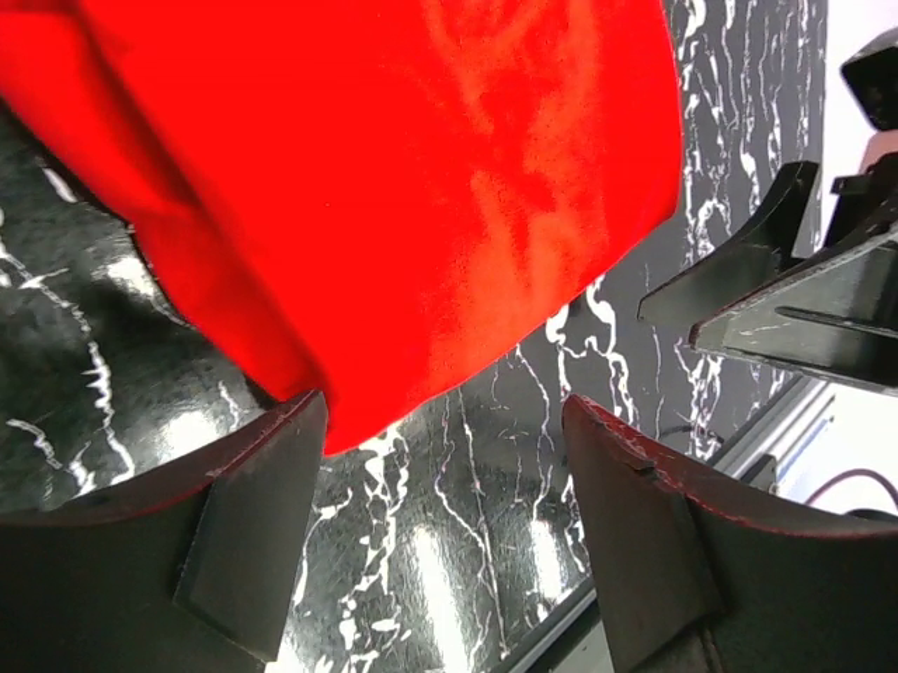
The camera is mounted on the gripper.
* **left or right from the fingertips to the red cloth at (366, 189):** Left
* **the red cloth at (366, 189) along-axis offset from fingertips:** 75 mm
